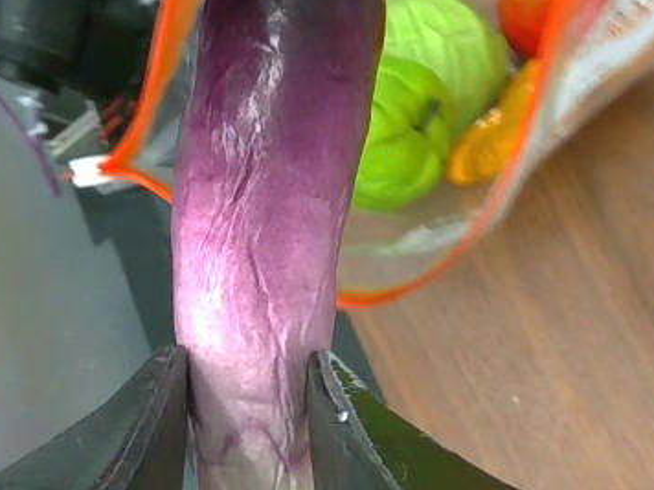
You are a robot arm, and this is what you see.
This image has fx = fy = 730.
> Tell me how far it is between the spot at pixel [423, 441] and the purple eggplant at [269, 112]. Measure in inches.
3.0
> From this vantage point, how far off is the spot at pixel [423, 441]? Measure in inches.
3.6
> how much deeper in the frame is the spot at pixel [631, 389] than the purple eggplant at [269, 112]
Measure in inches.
9.5
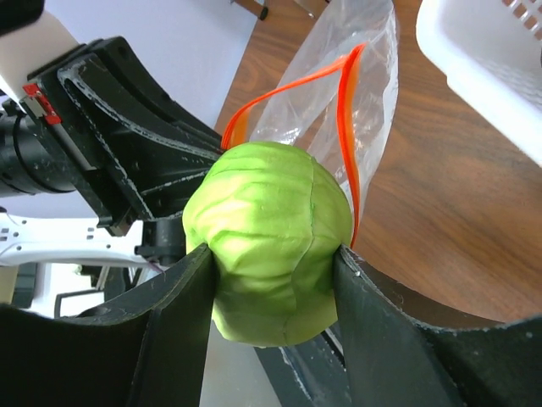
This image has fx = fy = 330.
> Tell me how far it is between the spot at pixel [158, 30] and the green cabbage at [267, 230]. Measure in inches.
23.5
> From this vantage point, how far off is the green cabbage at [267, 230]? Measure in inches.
4.7
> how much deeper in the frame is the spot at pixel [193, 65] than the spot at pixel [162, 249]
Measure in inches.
7.6
